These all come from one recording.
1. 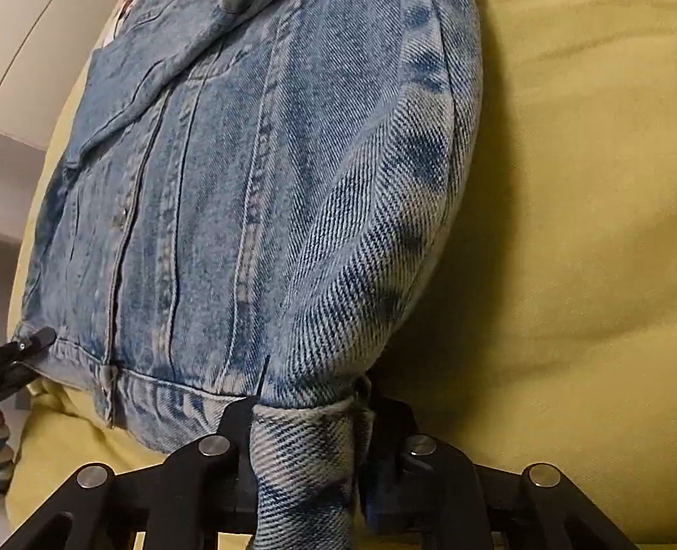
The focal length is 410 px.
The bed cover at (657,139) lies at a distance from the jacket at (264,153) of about 13.4 cm.
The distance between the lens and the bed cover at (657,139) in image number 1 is 7.1 cm.
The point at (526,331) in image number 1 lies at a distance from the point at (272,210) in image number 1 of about 9.3 cm.
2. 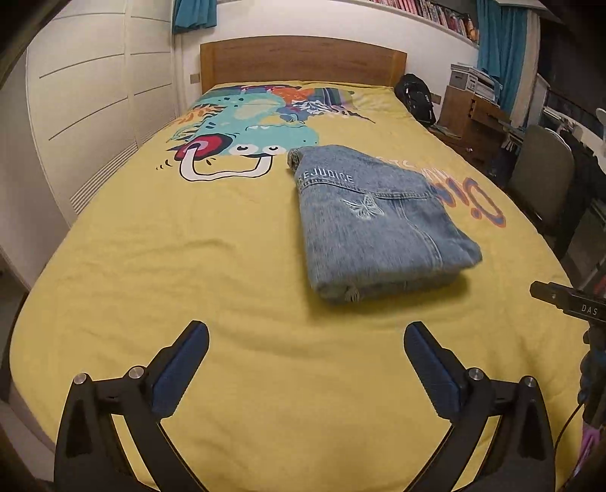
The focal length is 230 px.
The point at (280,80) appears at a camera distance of 132.7 cm.
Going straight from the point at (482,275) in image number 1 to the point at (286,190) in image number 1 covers 7.4 cm.
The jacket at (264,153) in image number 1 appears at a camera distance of 15.1 cm.
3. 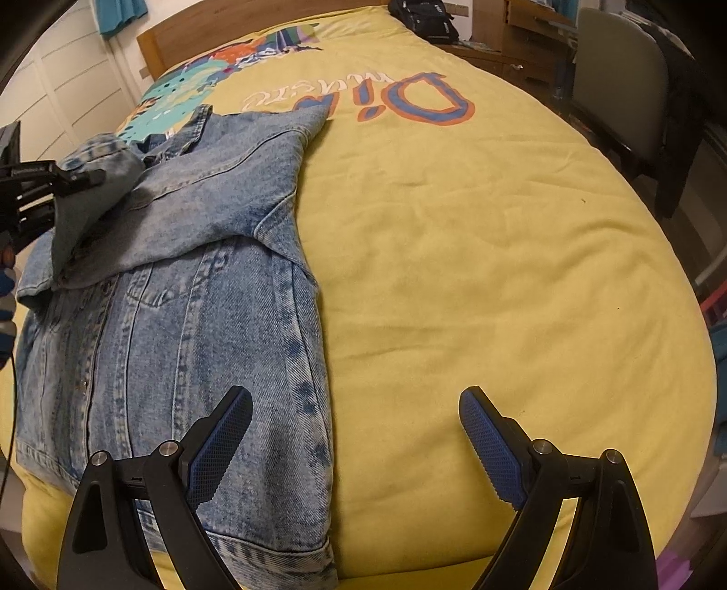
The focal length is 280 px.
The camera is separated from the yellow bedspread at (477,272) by 16.4 cm.
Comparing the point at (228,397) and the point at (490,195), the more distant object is the point at (490,195).
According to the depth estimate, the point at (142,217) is 22.8 cm from the camera.
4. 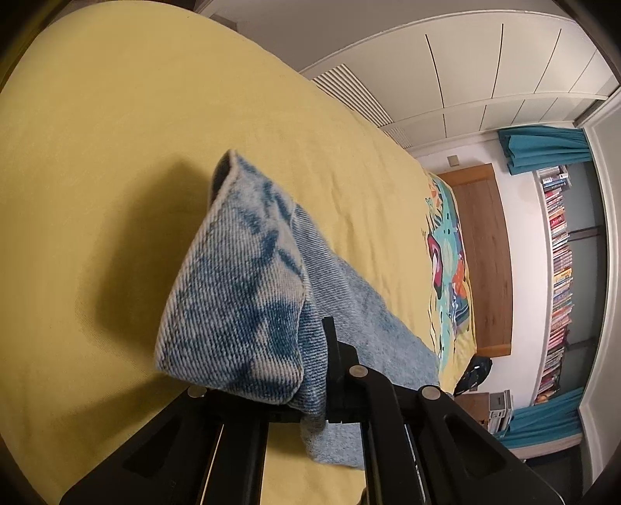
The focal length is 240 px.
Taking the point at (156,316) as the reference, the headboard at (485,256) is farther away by 136.8 cm.
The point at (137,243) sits 8.6 cm from the camera.
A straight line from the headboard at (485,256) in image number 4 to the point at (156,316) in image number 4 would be 194.0 cm long.
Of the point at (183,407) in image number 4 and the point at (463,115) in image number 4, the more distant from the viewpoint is the point at (463,115) in image number 4.
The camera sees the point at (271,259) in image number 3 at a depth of 17.7 cm.
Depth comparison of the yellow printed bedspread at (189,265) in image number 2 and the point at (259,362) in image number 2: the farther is the yellow printed bedspread at (189,265) in image number 2.
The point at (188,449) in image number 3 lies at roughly 6.5 cm from the camera.
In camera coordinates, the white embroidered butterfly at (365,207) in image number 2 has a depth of 30.9 cm.
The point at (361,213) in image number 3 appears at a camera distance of 19.3 cm.
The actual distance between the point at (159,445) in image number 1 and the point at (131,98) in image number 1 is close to 26.9 cm.
